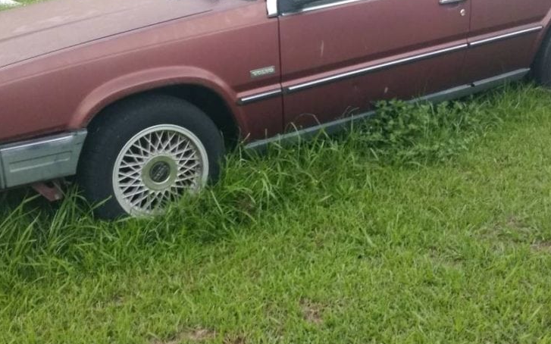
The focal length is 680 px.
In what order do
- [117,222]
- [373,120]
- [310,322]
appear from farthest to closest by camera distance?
[373,120] → [117,222] → [310,322]

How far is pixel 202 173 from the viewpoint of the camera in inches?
139

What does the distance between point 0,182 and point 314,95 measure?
5.50ft

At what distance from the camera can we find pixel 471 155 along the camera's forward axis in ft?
13.2

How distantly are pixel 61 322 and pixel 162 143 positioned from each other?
3.29 feet

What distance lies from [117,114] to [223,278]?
3.05 ft

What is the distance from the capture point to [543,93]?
4.86 meters

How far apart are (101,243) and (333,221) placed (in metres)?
1.12

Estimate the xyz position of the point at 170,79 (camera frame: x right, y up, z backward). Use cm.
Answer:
(-50, 44, -327)

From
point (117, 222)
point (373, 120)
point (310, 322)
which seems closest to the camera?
point (310, 322)

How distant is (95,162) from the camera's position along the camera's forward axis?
3.22 meters

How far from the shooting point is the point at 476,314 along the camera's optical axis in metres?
2.66

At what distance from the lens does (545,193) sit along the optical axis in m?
3.55

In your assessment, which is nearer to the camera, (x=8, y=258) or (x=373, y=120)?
(x=8, y=258)

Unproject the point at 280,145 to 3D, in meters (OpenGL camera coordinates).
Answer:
(0.03, 0.15, -3.78)

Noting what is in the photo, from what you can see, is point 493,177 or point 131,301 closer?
point 131,301

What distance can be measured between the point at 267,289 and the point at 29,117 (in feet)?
4.16

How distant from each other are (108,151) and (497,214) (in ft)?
6.33

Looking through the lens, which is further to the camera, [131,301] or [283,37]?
[283,37]

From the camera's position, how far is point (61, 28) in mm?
3422

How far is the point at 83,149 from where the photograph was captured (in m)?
3.25

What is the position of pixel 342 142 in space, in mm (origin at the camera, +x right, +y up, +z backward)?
(391, 175, -3984)

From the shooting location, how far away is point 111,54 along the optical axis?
3150 millimetres
